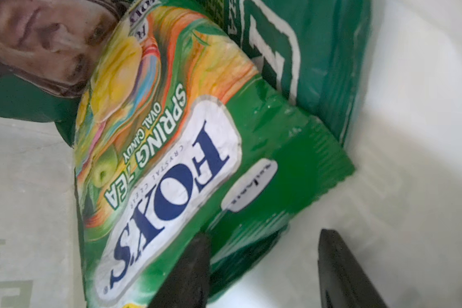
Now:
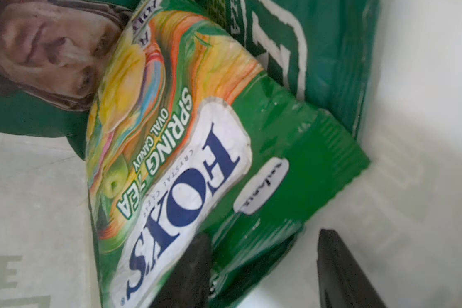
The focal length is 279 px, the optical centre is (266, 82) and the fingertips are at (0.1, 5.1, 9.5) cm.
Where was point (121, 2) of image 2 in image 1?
out of view
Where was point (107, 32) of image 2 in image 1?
[102, 21]
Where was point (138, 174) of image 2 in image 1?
[127, 166]
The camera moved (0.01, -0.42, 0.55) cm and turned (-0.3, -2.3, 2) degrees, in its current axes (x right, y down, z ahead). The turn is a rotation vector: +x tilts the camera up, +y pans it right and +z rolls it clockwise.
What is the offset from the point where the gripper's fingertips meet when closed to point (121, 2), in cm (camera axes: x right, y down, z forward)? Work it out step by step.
Match in image 1: out of view, so can't triangulate
Depth by eye ≈ 15.7 cm
Right of the camera ≈ -8.1 cm
Down from the camera ≈ -4.2 cm
Offset = (right, down, depth) - fingertips = (-8.1, -4.2, 15.7) - (0.1, 5.1, 9.5) = (-8.2, -9.3, 6.2) cm
Between the fingers? no
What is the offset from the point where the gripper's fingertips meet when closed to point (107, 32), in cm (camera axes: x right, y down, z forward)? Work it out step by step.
Match in image 1: (102, 21)
Lens distortion: small
Without the rotation = (102, 21) rotated by (0.3, 2.3, -2) degrees = (115, 26)
Disparity in x = 115 - 107 = 8 px, too small to triangulate
Depth by eye ≈ 15.9 cm
Right of the camera ≈ -9.1 cm
Down from the camera ≈ -2.7 cm
Offset = (right, down, depth) - fingertips = (-9.1, -2.7, 15.9) - (0.1, 5.1, 9.5) = (-9.2, -7.8, 6.4) cm
Between the fingers? no
